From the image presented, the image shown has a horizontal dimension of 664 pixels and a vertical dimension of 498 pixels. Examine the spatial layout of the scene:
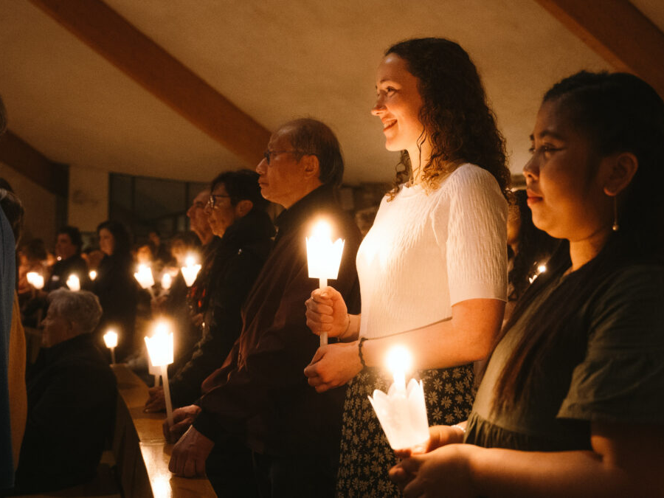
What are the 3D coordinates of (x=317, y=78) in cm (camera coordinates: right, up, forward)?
(-16, 193, 715)

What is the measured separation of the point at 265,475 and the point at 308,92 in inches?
248

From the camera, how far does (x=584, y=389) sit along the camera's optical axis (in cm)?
74

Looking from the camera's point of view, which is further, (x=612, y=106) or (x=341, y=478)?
(x=341, y=478)

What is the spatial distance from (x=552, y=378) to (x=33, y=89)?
1025 centimetres

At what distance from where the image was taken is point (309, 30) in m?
6.38

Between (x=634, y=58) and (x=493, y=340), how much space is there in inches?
188

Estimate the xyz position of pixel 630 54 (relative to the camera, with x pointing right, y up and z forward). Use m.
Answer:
(2.36, 1.54, 5.03)

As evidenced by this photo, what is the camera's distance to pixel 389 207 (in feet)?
4.78

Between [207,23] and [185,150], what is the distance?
455 centimetres

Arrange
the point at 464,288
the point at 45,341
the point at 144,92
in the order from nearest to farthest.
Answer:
the point at 464,288, the point at 45,341, the point at 144,92

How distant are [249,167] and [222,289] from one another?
22.8 feet

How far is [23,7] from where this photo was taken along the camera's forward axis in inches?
294

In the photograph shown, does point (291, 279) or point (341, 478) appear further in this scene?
point (291, 279)

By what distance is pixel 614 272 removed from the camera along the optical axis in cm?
80

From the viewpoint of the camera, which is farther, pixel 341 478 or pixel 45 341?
pixel 45 341

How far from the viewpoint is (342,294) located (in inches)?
69.6

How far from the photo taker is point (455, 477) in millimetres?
819

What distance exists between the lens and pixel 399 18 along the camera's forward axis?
5.70 m

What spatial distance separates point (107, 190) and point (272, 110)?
6.08 meters

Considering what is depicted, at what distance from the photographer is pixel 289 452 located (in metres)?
1.64

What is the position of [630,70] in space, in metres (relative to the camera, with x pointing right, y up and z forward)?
(2.39, 1.43, 5.09)

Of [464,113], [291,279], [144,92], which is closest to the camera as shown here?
[464,113]
